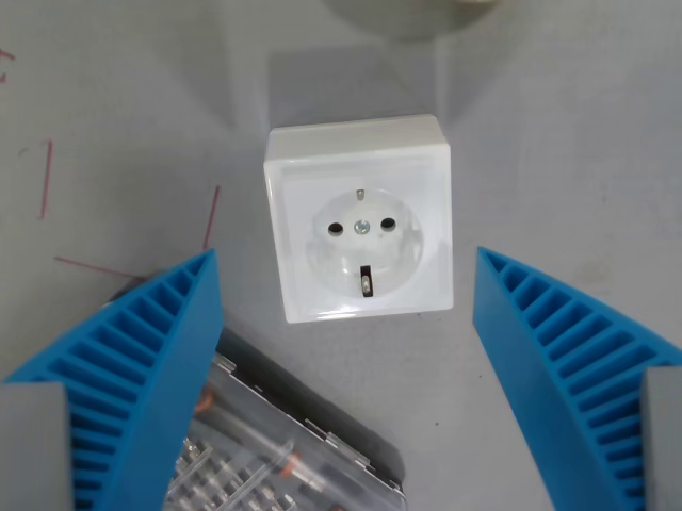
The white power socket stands 1.9 in high.
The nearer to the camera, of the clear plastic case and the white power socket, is the white power socket.
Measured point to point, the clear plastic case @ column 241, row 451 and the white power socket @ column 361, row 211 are 5.3 in apart.
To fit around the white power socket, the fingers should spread 2.3 in.
